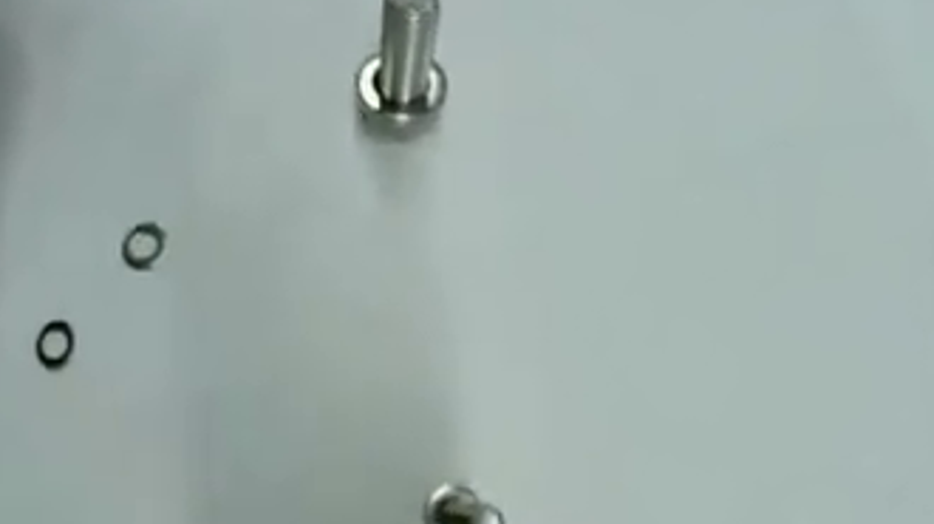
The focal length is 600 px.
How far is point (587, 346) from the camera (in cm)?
21.9
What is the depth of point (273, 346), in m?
0.21
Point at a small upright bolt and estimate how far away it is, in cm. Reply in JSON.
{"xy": [465, 508], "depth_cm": 19.8}
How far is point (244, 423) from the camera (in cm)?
20.0
